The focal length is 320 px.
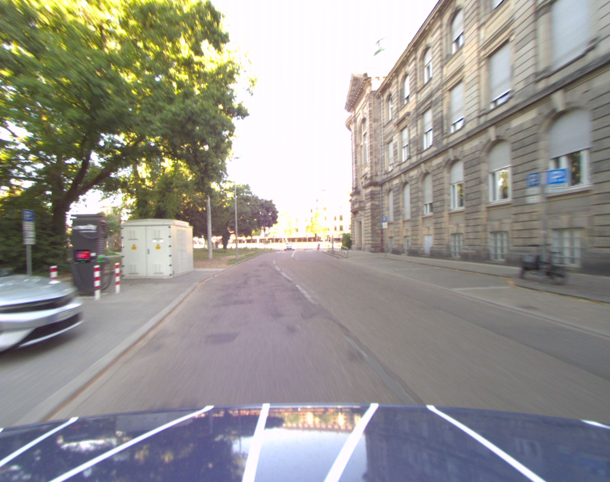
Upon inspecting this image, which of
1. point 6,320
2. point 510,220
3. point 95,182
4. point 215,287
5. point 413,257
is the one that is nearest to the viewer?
point 6,320

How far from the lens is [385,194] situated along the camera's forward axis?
31.1 meters

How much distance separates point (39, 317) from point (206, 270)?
1397 centimetres

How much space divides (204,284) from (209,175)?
891 centimetres

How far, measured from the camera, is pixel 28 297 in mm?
4073

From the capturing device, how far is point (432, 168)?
22.3 m

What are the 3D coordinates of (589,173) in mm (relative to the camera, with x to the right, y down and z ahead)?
(9715, -2339, 12462)

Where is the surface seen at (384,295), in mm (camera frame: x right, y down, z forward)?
(2345, 1679, 10183)

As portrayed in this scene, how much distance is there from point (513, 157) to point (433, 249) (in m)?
8.16

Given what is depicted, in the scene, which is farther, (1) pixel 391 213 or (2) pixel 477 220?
(1) pixel 391 213

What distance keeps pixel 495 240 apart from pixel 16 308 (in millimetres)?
18326

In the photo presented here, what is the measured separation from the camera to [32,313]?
149 inches

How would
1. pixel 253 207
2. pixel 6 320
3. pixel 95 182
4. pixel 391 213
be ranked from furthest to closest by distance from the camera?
1. pixel 253 207
2. pixel 391 213
3. pixel 95 182
4. pixel 6 320

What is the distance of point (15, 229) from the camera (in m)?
10.6

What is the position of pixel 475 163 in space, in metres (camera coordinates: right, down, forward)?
(8.59, -3.95, 17.69)

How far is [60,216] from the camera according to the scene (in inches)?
510

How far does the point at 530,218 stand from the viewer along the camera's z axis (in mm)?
14276

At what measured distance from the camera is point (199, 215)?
112 ft

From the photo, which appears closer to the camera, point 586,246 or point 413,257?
point 586,246

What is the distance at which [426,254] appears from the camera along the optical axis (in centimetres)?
2374

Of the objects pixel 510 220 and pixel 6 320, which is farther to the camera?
pixel 510 220

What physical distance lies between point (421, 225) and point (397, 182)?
18.2 ft

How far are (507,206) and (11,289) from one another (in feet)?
58.7
